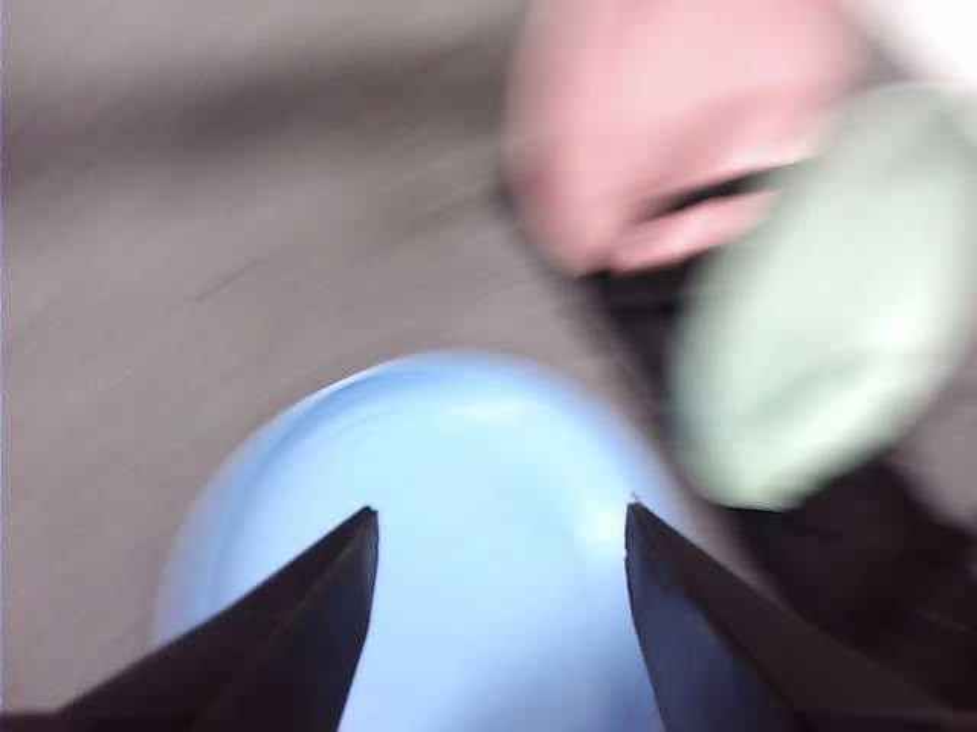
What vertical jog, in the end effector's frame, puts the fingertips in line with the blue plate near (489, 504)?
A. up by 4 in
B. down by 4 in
B. down by 4 in
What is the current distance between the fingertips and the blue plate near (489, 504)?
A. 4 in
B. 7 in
B. 7 in
